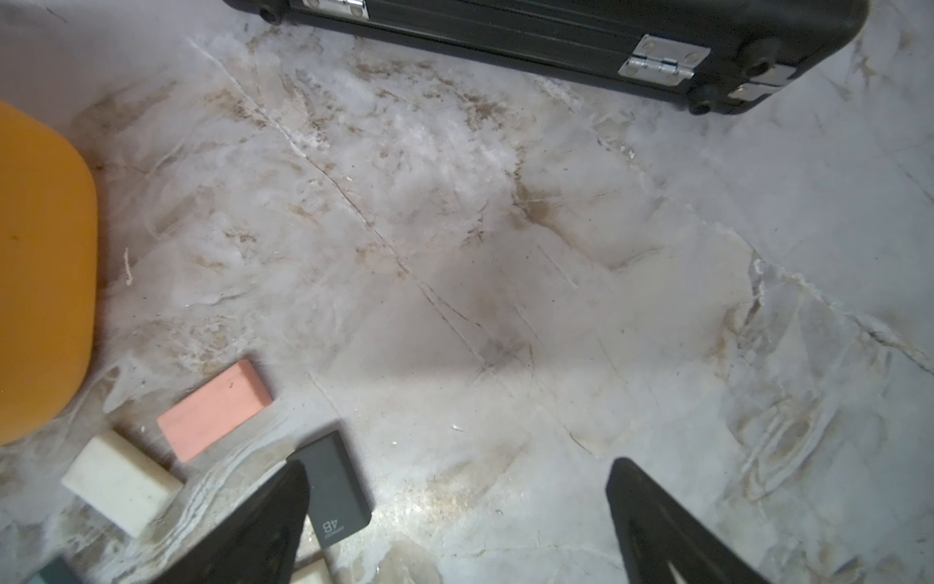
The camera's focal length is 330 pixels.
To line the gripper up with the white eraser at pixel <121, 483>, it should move 158 millimeters to the left and 55 millimeters down.
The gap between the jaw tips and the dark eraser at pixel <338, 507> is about 97 millimeters.
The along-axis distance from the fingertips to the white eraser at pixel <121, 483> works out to 35 millimeters.
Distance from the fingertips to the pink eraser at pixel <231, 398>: 127 millimeters.
